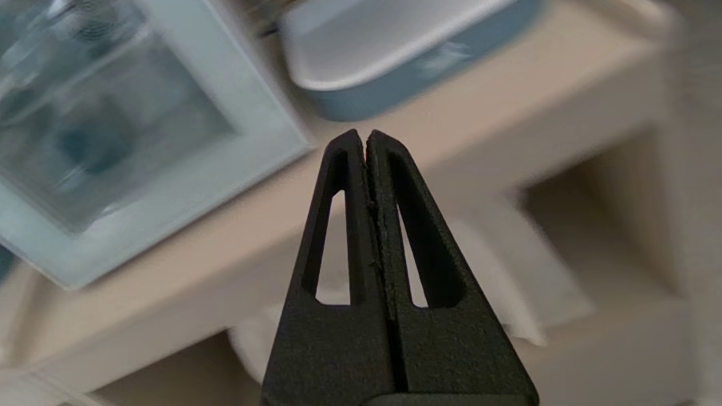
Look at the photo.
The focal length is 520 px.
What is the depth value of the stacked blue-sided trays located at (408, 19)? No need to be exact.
roughly 79 cm
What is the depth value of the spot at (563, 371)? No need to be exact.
roughly 93 cm
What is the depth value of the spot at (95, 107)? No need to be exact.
roughly 57 cm
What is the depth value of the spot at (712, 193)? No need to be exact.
roughly 139 cm
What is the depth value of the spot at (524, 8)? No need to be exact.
roughly 63 cm
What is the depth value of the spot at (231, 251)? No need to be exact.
roughly 60 cm
